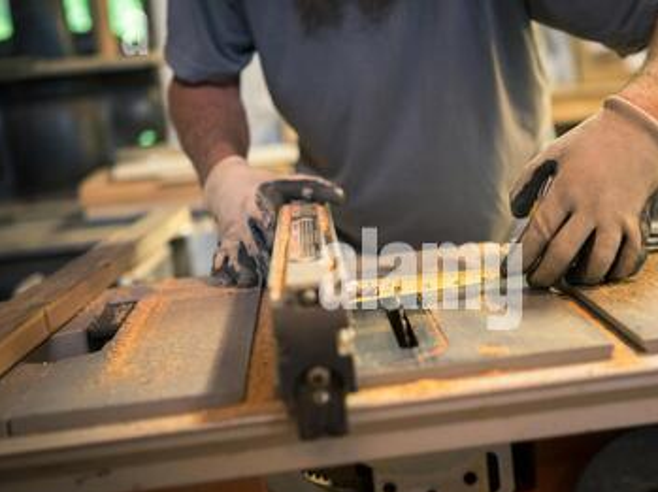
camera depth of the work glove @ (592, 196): 112 cm
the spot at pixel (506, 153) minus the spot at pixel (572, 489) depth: 46 cm
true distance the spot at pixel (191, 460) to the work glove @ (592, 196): 42 cm
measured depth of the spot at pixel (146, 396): 98 cm
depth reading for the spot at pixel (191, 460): 96 cm
